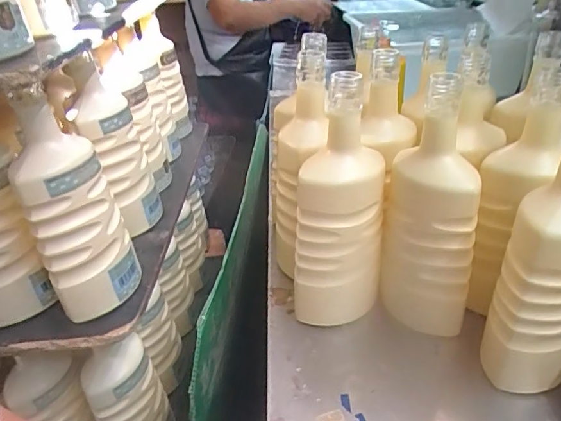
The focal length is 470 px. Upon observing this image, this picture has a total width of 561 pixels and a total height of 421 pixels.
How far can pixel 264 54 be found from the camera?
1.250 metres

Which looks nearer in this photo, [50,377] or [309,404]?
[309,404]

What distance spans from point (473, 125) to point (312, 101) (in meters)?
0.169

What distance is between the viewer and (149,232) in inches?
24.94

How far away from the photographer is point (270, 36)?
1.164 meters

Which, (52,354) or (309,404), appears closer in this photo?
(309,404)

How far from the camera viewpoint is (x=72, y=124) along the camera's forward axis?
0.531 m

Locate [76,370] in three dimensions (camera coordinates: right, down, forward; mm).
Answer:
(-254, 200, 603)

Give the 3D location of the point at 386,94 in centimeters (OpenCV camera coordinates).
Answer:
(11.7, -12.8, 51.6)

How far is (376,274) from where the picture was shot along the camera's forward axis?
1.606 feet

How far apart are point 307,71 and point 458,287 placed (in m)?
0.254

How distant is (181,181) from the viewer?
74.7cm

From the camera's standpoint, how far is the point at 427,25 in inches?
36.55

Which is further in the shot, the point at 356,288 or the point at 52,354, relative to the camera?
the point at 52,354

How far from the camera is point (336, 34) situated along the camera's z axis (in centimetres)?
105.3

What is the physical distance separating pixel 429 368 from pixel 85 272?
0.352m

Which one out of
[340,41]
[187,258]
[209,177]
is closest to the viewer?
[187,258]

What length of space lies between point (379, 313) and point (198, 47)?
1102 mm

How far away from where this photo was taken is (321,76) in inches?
18.07

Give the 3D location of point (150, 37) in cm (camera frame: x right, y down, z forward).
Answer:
(-20.8, -27.8, 77.1)

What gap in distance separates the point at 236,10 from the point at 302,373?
0.862 meters

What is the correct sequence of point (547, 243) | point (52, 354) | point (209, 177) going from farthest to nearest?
1. point (209, 177)
2. point (52, 354)
3. point (547, 243)

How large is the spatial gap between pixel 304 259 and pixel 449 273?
13.8 cm
